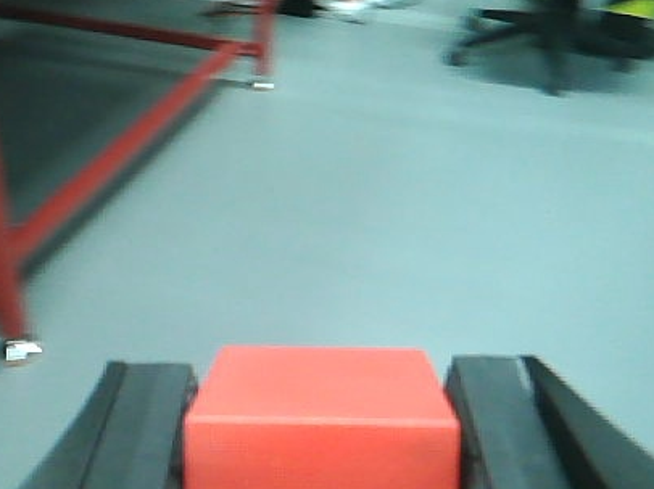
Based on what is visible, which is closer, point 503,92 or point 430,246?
point 430,246

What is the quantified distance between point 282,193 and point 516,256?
59.1 centimetres

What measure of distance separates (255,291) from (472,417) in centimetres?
156.2

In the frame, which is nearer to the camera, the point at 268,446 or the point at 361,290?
the point at 268,446

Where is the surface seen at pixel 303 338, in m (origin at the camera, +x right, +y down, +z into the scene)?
(-0.045, 0.179, 1.536)

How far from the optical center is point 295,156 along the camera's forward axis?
218.0 cm

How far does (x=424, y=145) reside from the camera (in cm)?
233.0

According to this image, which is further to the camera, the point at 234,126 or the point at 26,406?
the point at 234,126

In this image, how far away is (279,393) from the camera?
0.10 metres

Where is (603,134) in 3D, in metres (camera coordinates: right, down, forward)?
(0.849, -0.342, 2.462)

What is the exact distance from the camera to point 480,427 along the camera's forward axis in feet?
0.32

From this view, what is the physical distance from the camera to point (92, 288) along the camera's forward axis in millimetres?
1596

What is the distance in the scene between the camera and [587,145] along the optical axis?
2390 millimetres

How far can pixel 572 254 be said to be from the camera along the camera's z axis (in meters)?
1.83

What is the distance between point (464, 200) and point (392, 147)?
1.150 feet

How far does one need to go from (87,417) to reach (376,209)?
1893 millimetres

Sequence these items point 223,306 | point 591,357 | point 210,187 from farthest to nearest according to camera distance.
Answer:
1. point 210,187
2. point 223,306
3. point 591,357

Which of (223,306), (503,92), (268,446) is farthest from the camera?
(503,92)

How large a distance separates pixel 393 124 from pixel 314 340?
109.3 cm

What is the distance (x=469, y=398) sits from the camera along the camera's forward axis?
0.333 ft

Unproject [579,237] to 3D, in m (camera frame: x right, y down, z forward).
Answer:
(0.602, -0.019, 1.926)

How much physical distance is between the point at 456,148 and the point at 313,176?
488 mm

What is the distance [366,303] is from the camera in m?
1.66
